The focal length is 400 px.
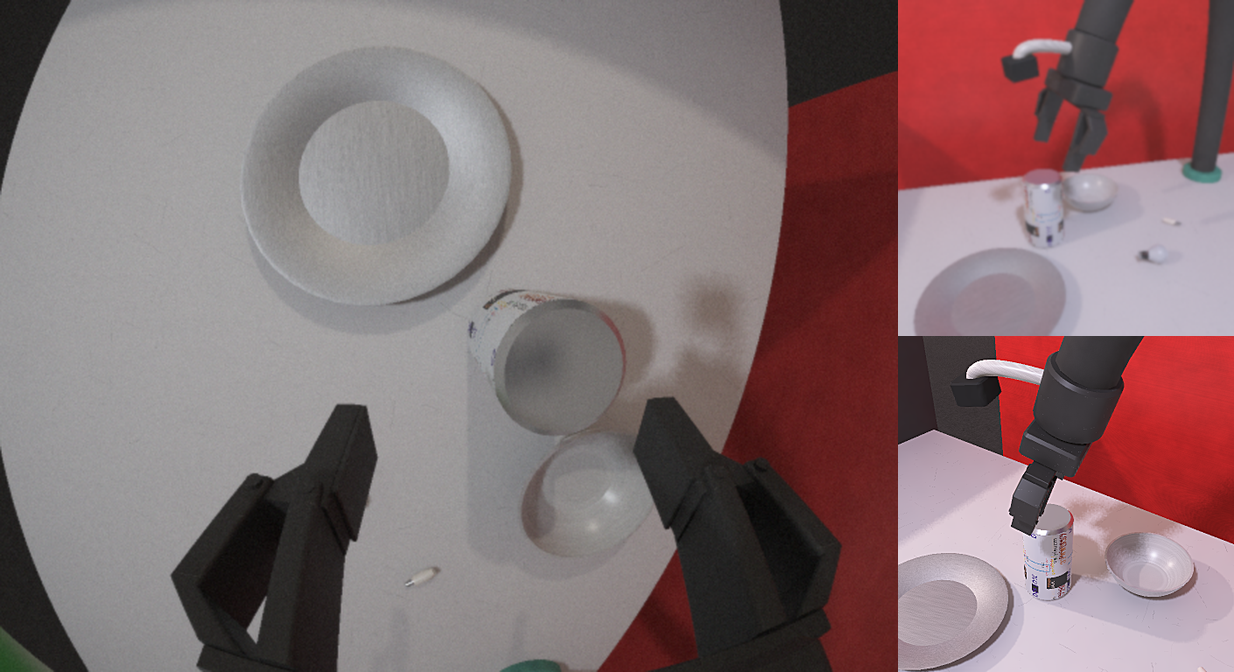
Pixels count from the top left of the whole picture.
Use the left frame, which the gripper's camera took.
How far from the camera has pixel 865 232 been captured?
0.334m

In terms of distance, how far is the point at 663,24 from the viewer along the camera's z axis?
0.841 feet

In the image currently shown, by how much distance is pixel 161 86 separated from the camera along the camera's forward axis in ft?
0.796

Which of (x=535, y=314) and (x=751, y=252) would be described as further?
(x=751, y=252)

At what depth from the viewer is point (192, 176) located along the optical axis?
0.853 ft

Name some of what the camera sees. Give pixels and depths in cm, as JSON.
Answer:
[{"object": "plate", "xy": [376, 176], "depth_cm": 26.7}, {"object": "can", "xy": [547, 359], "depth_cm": 17.2}, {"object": "plug", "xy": [422, 577], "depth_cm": 31.5}]

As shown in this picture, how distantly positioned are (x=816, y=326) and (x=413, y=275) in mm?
608

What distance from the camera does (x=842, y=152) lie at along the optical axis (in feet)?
1.209

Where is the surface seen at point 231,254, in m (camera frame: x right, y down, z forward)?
(-0.168, -0.062, 0.273)

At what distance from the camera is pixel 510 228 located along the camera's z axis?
0.925 ft

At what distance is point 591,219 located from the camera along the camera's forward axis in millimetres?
284

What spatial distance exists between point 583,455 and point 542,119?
0.274 m

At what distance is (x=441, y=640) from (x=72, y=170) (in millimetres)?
621

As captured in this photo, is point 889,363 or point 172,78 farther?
point 889,363

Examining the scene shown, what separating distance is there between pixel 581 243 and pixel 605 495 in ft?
0.725

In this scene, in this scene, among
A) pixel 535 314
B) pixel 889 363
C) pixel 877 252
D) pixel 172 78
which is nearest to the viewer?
pixel 535 314

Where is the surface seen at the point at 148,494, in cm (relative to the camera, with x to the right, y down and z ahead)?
(-30.6, 15.9, 30.0)

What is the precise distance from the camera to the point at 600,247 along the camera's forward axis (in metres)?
0.288
